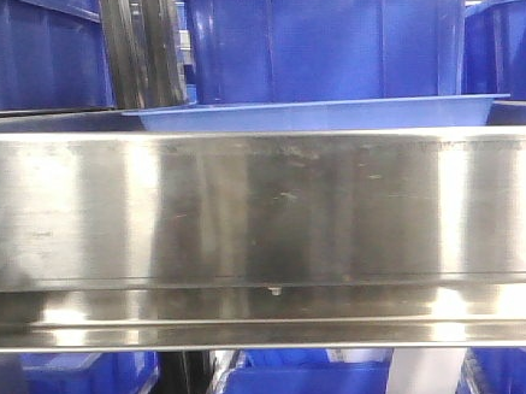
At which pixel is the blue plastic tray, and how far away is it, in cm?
(420, 112), 49.1 cm
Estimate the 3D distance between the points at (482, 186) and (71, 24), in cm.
88.5
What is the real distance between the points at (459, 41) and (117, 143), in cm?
58.9
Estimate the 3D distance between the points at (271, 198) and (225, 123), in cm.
26.3
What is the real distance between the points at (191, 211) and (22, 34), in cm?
69.5
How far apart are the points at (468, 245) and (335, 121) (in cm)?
26.7
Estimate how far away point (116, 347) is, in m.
0.28
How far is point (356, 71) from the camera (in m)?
0.73
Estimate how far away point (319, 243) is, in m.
0.26
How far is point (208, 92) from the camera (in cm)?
74.1
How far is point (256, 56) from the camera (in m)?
0.73
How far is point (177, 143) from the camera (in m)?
0.25
